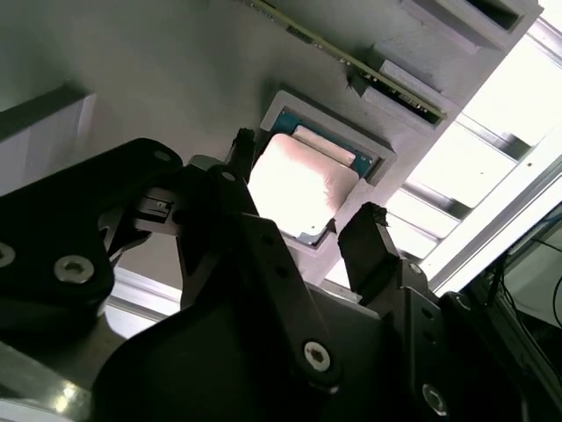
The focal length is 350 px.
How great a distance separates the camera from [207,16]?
13.1 centimetres

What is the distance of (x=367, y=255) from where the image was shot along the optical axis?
0.133m

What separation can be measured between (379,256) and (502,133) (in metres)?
0.092

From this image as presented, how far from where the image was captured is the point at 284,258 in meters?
0.085

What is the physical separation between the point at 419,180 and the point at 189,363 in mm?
149

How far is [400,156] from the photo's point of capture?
160mm

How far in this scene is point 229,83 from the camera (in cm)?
14.5

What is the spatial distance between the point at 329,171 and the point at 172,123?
0.238ft

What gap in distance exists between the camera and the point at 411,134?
154 millimetres

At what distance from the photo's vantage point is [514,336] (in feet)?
3.071

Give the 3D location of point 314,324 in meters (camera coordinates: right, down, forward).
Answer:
(0.007, 0.023, 0.069)

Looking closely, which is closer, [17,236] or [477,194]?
[17,236]

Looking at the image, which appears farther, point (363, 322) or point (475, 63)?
point (475, 63)

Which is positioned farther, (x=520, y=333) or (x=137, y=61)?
(x=520, y=333)

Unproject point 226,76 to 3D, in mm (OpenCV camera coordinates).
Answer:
(-22, -55, 143)

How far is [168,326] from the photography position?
2.58 inches

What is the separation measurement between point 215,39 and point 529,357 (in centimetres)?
114.4

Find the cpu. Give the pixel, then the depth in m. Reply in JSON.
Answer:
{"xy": [294, 190], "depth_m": 0.155}
